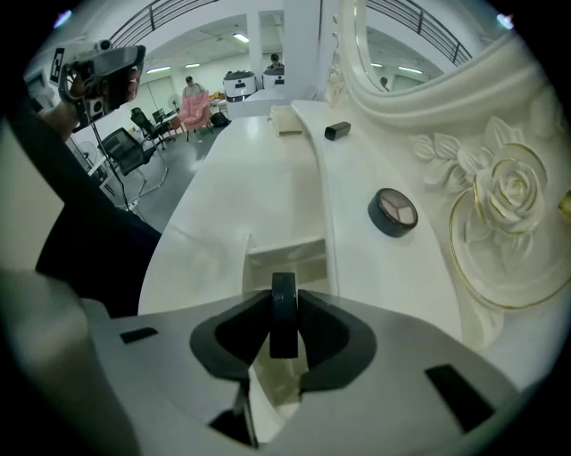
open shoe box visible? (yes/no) no
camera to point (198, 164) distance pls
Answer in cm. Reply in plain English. The estimated depth of point (198, 164) from the camera is 172.0 cm.
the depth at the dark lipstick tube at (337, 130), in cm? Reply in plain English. The dark lipstick tube at (337, 130) is at a depth of 19.5 cm.
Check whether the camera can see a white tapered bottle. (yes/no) no
